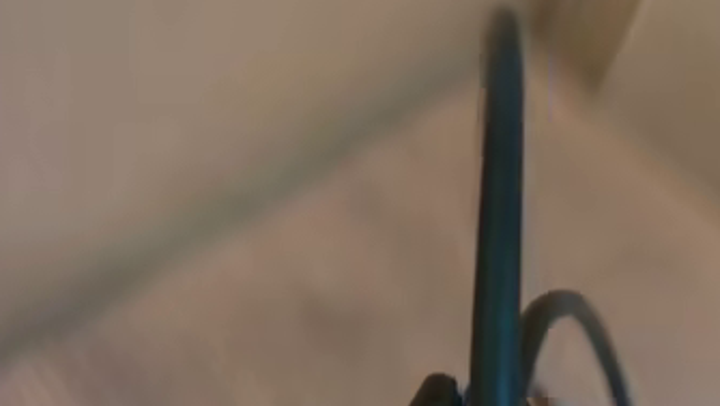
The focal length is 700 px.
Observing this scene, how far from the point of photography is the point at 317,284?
0.333 m

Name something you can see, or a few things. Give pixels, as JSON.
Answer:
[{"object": "lone cable", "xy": [497, 207]}]

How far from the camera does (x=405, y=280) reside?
33.3 centimetres

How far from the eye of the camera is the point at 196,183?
13.24 inches

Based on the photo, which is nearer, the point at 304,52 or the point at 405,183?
the point at 304,52

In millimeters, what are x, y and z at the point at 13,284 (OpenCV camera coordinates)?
(-137, 32, 311)

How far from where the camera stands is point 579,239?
0.343 meters

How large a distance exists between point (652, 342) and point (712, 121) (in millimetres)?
113

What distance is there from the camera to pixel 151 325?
1.064 ft

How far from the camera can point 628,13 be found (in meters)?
0.333

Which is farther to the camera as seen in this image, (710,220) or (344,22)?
(710,220)

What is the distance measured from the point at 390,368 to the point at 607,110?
0.624 feet

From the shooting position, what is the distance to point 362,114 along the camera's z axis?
381mm

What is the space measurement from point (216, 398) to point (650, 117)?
252 millimetres

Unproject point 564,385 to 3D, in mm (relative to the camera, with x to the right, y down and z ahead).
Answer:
(90, 81, 303)

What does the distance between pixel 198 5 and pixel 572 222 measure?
0.668ft

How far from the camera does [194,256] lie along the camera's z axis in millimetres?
342

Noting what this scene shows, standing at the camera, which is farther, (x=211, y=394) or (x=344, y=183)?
(x=344, y=183)
